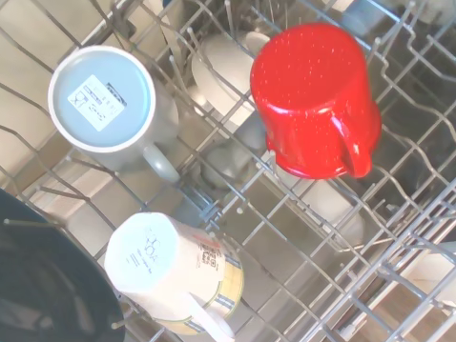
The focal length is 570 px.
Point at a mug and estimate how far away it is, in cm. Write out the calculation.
Pixel: (108, 108)
Edges: (48, 95), (178, 121)
Apparent size = √((178 − 48)² + (121 − 95)²) = 133 px
Real size ≈ 10.3 cm
Depth = focal length × real size ÷ apparent size = 570 × 10.3 ÷ 133 = 44.1 cm
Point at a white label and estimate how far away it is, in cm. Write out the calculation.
Pixel: (92, 99)
Edges: (80, 87), (112, 119)
Apparent size = √((112 − 80)² + (119 − 87)²) = 45 px
Real size ≈ 3.2 cm
Depth = focal length × real size ÷ apparent size = 570 × 3.2 ÷ 45 = 40.5 cm
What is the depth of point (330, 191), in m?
0.818
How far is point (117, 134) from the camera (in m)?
0.403
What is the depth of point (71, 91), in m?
0.403
